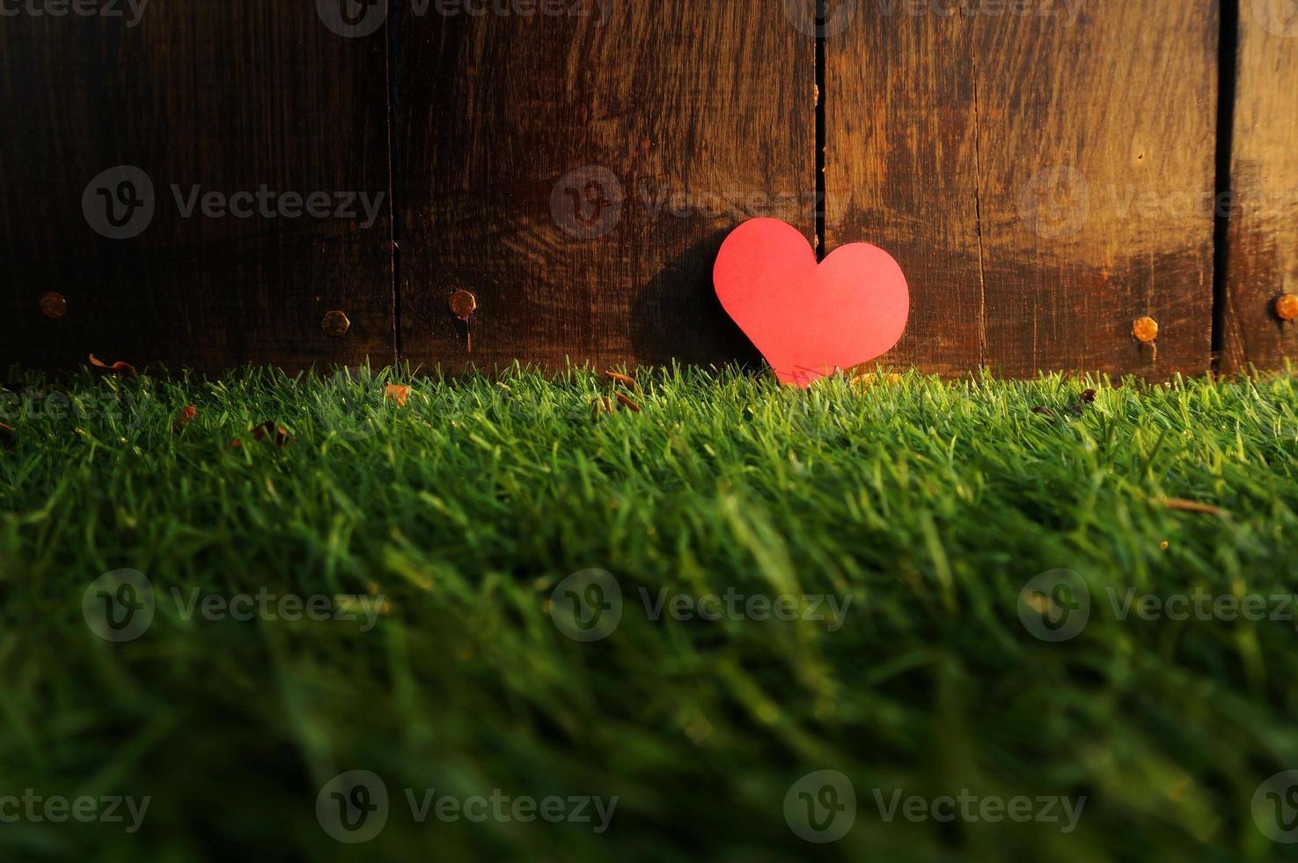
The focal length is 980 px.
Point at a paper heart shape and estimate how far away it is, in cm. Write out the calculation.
Pixel: (809, 299)
Endpoints: (715, 268), (905, 330)
Span in the image = √((905 − 715)² + (330 − 268)²) = 200 px
Physical span ≈ 10.0 cm
Distance from the camera = focal length × physical span ÷ span in the image = 980 × 10.0 ÷ 200 = 49.0 cm
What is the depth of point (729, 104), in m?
0.495
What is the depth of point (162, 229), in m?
0.493
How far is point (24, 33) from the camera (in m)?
0.484
